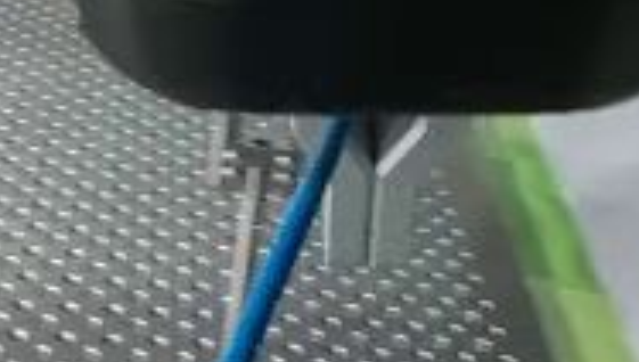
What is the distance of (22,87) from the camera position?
2.053ft

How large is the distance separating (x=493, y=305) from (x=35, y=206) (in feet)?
0.774

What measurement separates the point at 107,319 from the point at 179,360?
3.9cm

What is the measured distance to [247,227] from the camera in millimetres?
385

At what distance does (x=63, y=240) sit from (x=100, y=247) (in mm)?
19

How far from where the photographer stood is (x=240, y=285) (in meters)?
0.399

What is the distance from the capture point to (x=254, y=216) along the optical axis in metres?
0.383

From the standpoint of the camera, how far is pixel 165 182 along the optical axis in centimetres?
56.1

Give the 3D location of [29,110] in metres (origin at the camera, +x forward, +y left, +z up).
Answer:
(0.601, 0.169, 0.041)

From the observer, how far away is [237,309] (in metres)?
0.404

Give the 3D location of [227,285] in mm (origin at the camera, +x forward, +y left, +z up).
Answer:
(494, 44, -50)

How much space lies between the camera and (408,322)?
49.3cm

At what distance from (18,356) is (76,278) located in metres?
0.060

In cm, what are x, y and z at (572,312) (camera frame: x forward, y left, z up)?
(52.3, -12.6, -6.6)

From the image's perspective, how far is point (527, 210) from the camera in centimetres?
60.0

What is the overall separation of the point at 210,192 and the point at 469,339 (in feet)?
0.533

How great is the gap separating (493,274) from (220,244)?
142mm

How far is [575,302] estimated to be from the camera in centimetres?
52.9
